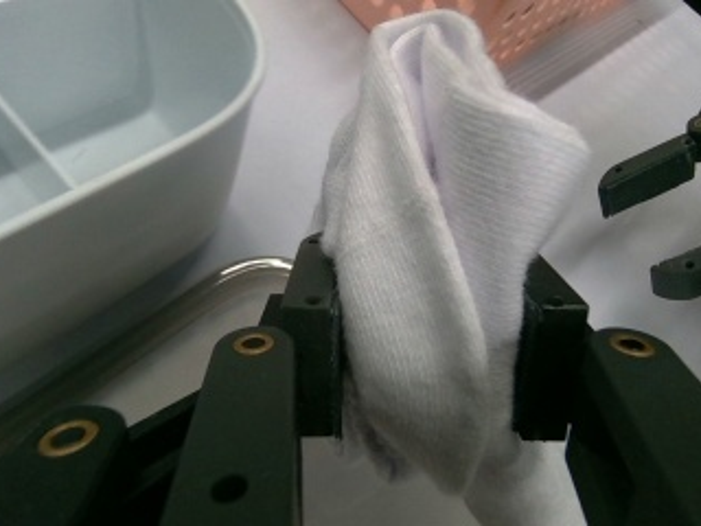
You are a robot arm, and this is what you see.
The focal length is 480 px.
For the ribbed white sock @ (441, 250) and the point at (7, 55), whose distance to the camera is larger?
the point at (7, 55)
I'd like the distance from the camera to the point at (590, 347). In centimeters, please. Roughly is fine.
approximately 7 centimeters
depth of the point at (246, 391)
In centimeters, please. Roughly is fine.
approximately 6 centimeters
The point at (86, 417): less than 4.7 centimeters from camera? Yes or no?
no
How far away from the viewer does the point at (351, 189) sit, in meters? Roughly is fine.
approximately 0.08 meters
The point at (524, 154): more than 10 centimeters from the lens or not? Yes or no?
no
